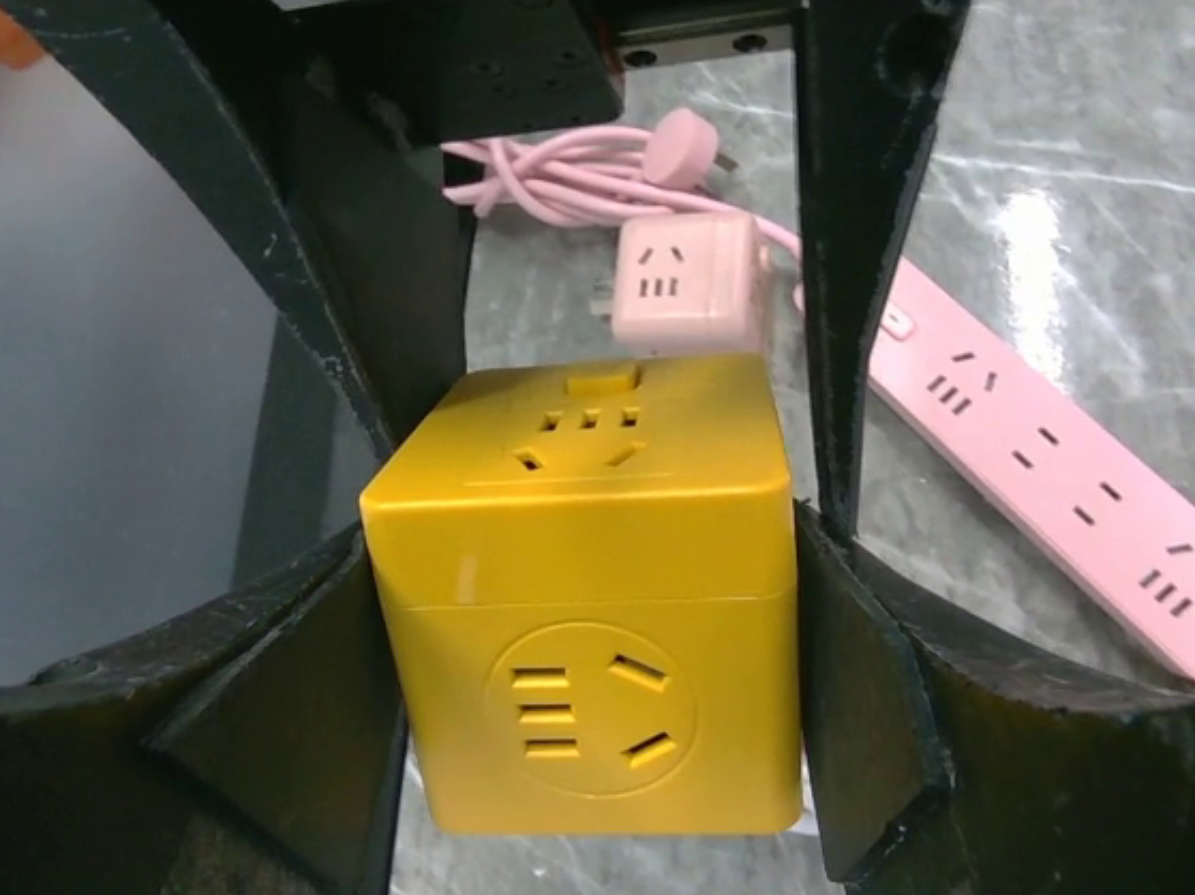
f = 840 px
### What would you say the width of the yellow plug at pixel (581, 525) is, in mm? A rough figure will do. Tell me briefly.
Around 56 millimeters across.

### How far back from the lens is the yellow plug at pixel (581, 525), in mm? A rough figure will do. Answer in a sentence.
The camera is 109 millimeters from the yellow plug at pixel (581, 525).

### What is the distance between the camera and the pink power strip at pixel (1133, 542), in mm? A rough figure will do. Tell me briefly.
Roughly 290 millimeters from the viewpoint.

